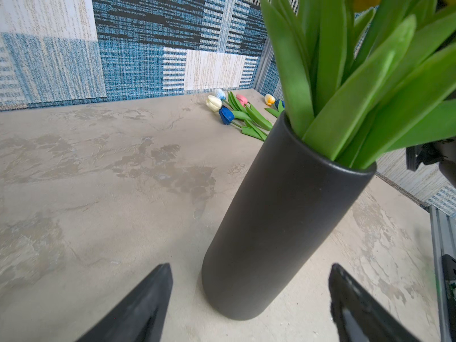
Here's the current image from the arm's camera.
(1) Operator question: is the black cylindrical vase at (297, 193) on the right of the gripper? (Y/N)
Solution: Y.
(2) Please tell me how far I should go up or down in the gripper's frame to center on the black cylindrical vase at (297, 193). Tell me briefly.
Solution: Go 23 mm up.
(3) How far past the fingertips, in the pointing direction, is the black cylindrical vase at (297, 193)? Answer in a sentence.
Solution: Depth-wise, along the approach, the black cylindrical vase at (297, 193) lies in front of the fingers by 33 mm.
